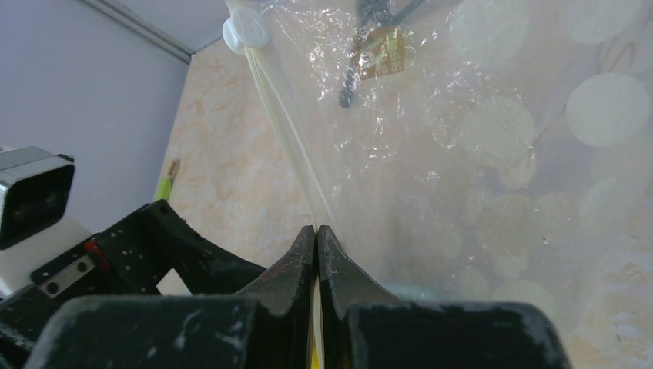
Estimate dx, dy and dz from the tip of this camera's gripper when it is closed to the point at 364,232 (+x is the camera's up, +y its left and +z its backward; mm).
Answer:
(-29, -44, -209)

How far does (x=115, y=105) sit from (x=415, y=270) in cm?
72.5

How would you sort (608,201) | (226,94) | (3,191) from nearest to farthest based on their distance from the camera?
(3,191) → (608,201) → (226,94)

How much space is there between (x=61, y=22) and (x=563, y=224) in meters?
0.89

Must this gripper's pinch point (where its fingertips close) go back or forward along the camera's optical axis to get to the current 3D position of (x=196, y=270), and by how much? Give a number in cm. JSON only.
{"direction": "forward", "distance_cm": 8.6}

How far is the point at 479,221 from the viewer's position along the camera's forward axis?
288 millimetres

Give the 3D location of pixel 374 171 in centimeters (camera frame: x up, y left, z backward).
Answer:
(1.8, -5.3, -37.2)

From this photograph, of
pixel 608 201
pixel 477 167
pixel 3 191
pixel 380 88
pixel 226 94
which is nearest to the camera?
pixel 3 191

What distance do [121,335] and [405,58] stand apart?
0.41 m

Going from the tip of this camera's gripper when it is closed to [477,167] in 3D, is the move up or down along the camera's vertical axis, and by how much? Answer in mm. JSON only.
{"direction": "up", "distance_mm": 38}

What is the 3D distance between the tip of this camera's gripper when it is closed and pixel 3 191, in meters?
0.14

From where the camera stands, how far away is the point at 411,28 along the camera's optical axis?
39.7 cm

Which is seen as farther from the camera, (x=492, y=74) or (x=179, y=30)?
(x=179, y=30)

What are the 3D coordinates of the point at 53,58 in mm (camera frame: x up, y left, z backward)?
(250, 531, -639)

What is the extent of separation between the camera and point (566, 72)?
27.8 cm

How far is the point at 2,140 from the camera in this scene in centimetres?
57.7

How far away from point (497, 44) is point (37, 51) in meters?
0.78

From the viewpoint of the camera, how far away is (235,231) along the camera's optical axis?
499mm

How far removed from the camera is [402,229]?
33.2cm

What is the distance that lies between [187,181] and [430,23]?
1.628 feet

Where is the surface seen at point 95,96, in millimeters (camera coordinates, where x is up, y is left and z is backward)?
(189, 485, -689)

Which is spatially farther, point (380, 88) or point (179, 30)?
point (179, 30)

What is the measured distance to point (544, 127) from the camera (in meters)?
0.28

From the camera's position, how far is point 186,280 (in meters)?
0.24

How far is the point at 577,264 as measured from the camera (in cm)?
23.8

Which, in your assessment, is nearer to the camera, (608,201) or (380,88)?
(608,201)

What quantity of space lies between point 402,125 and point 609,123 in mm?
177
